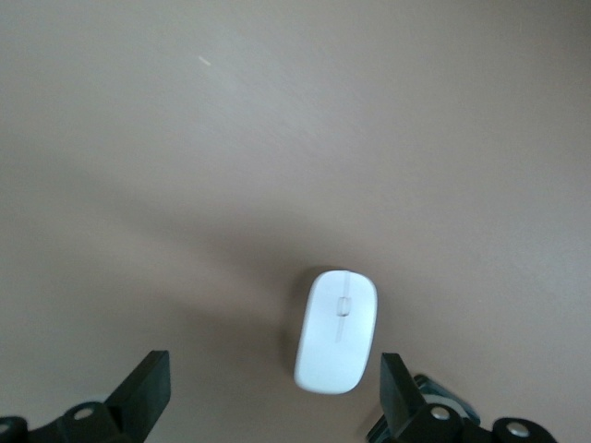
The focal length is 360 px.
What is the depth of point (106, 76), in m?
0.275
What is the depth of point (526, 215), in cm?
31.2
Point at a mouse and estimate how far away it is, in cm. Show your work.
Pixel: (342, 308)
Endpoints: (325, 393), (349, 271)
Apparent span = √((349 - 325)² + (393 - 271)²) = 124 px
True span ≈ 10.6 cm
Depth = focal length · true span / apparent span = 360 · 10.6 / 124 = 30.8 cm
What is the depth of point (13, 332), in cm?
30.4
